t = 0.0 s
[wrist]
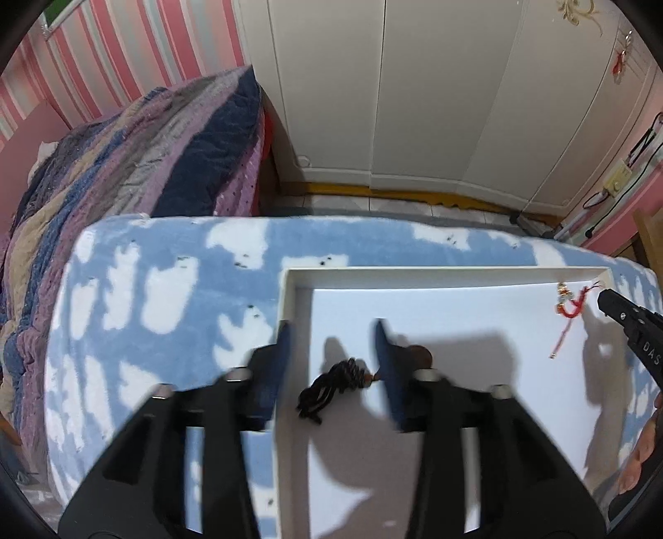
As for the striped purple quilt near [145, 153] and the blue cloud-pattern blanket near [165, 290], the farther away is the striped purple quilt.
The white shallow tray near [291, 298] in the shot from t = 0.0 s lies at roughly 16.3cm from the camera.
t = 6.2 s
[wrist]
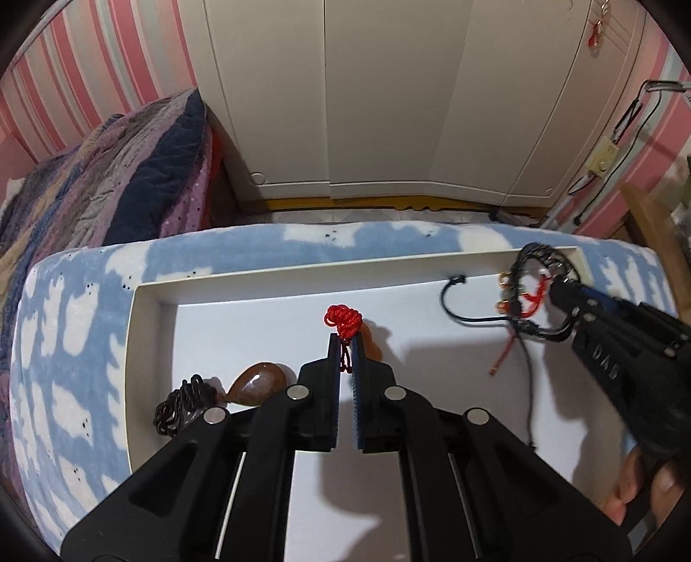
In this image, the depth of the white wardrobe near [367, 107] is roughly 71.7cm.
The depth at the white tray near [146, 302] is 13.8cm.
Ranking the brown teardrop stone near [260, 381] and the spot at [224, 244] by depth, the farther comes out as the spot at [224, 244].
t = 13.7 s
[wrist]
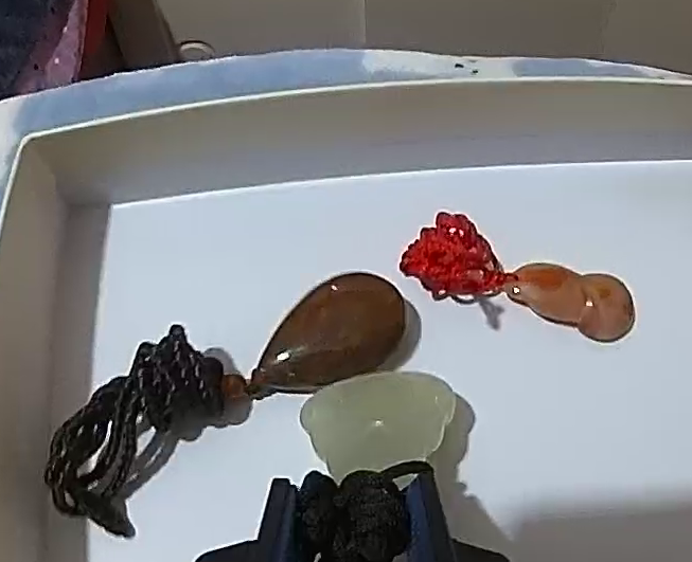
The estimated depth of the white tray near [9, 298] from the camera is 14.1cm.
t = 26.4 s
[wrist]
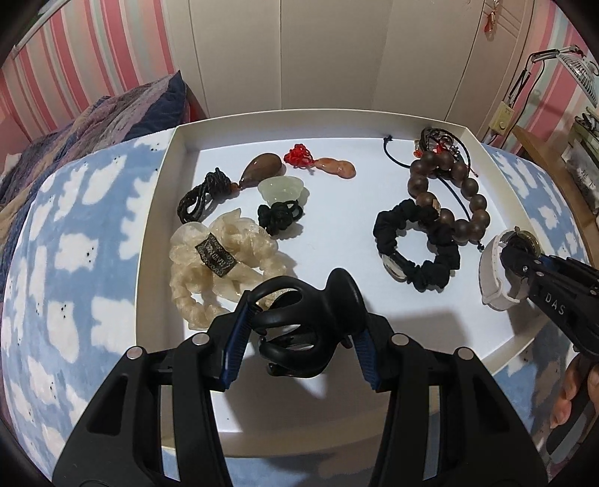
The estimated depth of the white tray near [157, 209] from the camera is 13.5cm.
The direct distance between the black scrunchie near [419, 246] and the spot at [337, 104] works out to 92.3cm.
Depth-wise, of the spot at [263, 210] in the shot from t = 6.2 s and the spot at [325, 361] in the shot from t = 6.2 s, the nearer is the spot at [325, 361] in the shot from t = 6.2 s.
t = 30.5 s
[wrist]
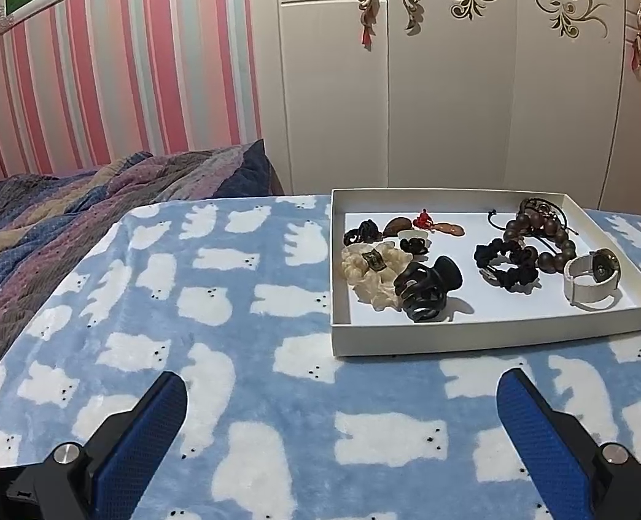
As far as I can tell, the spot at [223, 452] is 22.3cm from the camera.
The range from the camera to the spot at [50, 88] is 166.5cm.
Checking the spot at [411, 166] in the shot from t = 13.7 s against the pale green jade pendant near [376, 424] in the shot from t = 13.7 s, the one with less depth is the pale green jade pendant near [376, 424] in the shot from t = 13.7 s.
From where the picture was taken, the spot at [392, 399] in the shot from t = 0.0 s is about 7.2cm away.
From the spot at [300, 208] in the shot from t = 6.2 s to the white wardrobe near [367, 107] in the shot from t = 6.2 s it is 55.9cm.
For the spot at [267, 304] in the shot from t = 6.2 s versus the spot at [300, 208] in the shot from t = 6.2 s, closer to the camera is the spot at [267, 304] in the shot from t = 6.2 s.
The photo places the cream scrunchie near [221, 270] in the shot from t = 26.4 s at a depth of 12.7cm.
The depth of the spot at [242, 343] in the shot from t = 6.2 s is 15.3cm.
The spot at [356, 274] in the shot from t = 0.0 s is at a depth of 16.1cm.
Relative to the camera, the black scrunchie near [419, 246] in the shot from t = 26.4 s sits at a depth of 16.3cm.
